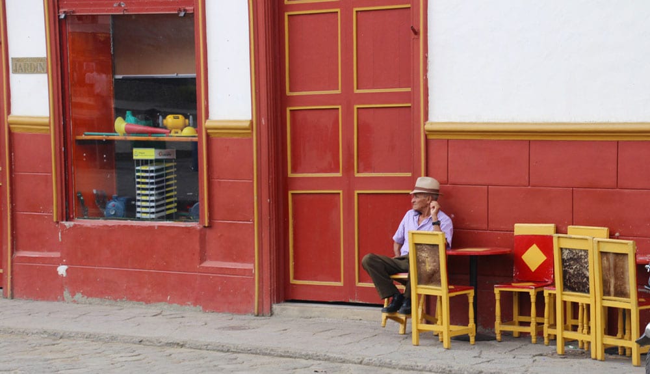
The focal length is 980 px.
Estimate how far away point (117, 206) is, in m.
10.258
